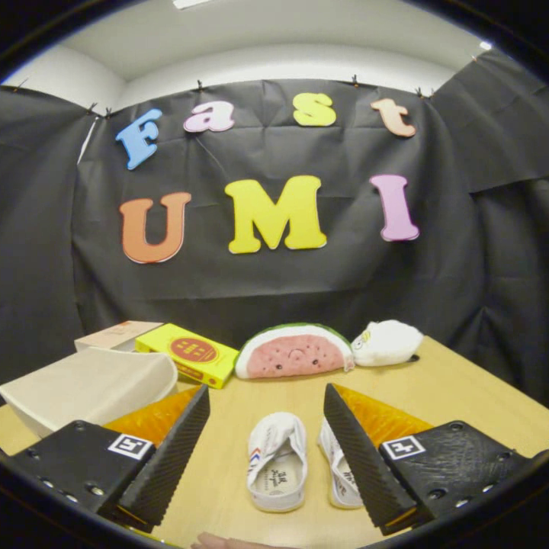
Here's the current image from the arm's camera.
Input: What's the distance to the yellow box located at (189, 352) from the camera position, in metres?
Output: 0.581 m
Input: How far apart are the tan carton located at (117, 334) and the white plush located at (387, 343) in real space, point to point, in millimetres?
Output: 745 mm
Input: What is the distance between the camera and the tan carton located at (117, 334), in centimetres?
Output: 59.8 cm
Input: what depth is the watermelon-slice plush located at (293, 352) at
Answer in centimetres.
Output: 54.8 cm
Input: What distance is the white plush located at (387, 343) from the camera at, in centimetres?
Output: 54.0 cm
